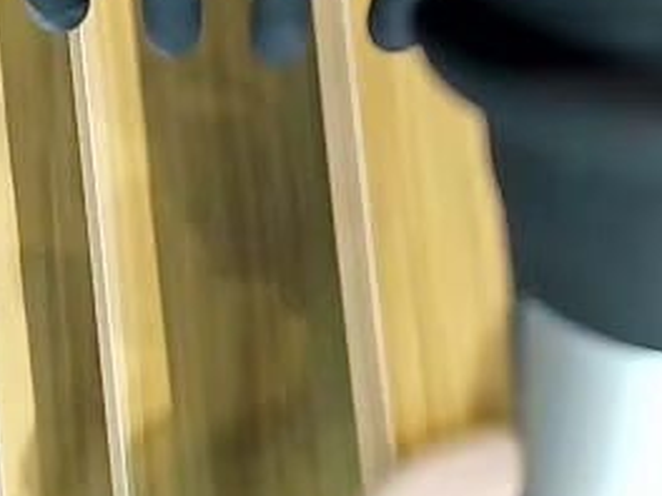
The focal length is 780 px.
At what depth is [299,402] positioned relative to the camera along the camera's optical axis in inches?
18.43

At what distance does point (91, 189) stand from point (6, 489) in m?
0.269

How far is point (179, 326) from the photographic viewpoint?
1.363 ft

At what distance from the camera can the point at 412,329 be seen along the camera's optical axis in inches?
10.07

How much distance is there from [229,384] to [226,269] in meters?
0.063

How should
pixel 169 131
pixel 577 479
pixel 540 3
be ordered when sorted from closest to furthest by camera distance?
pixel 540 3 → pixel 577 479 → pixel 169 131

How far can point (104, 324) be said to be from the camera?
394 millimetres

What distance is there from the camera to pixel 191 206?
418mm

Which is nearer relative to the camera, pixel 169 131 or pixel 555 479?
pixel 555 479

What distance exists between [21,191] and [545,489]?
19.34 inches

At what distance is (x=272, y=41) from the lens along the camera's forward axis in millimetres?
163

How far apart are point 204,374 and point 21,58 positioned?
0.268 meters

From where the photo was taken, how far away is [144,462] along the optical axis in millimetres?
405

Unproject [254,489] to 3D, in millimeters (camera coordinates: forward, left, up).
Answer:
(448, 44, -134)

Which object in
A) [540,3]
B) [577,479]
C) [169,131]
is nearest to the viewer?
[540,3]

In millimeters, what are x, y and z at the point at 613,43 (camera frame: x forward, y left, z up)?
(55, -20, 15)

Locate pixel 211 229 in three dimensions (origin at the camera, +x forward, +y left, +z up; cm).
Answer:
(42.6, 6.6, 1.0)

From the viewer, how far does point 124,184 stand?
394 millimetres

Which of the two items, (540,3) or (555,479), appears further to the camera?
(555,479)

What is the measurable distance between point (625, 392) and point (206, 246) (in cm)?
36.1

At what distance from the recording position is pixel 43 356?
0.544 metres

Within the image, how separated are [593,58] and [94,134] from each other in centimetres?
35.7

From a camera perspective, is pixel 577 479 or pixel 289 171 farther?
pixel 289 171
